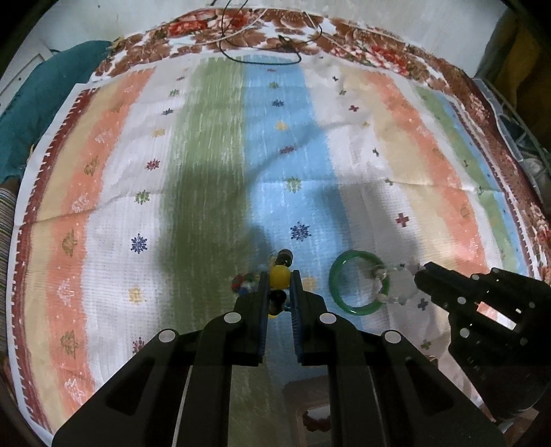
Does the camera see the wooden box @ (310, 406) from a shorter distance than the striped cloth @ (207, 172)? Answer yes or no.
Yes.

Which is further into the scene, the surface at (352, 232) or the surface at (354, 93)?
Looking at the surface at (352, 232) and the surface at (354, 93), the one further back is the surface at (354, 93).

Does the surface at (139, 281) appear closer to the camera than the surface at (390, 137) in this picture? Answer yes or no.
Yes.

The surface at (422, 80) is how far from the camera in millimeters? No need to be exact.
The scene depth at the surface at (422, 80) is 487mm.

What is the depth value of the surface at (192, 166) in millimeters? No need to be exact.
Along the camera's viewing axis, the surface at (192, 166) is 249mm out.

